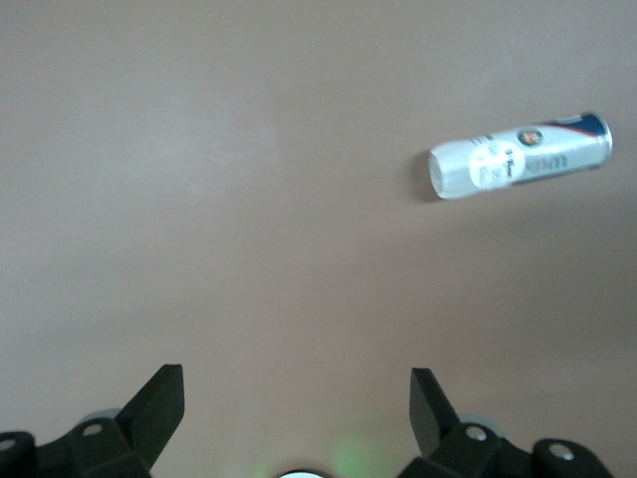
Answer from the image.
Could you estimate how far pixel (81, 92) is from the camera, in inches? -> around 21.5 in
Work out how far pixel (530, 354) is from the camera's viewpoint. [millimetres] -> around 621 mm
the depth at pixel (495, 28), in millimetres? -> around 514 mm
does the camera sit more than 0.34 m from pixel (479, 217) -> yes
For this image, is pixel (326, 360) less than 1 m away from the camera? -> yes
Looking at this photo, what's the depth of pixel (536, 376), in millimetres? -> around 630 mm
